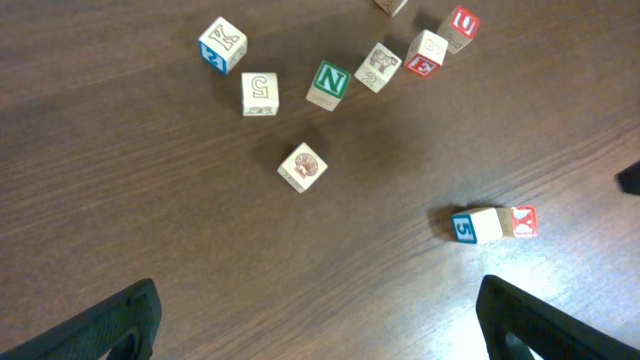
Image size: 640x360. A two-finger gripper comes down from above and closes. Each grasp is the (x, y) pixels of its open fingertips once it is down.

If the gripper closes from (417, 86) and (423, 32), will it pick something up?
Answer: Yes

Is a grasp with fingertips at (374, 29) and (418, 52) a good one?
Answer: No

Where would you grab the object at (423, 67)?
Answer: [[400, 48], [443, 69]]

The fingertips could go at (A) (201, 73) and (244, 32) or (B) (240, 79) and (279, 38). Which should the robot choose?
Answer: A

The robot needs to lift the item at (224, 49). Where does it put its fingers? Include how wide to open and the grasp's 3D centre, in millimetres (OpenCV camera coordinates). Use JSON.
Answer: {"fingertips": [[197, 77], [242, 24]], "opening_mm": 71, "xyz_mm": [-94, -122, 302]}

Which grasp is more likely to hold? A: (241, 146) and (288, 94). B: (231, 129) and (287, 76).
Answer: B

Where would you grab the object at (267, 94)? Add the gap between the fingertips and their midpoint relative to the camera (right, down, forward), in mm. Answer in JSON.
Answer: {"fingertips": [[229, 100], [286, 101]], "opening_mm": 52, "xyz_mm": [-58, -75, 303]}

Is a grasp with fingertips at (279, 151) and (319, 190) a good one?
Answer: Yes

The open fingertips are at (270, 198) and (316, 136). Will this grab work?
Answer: Yes

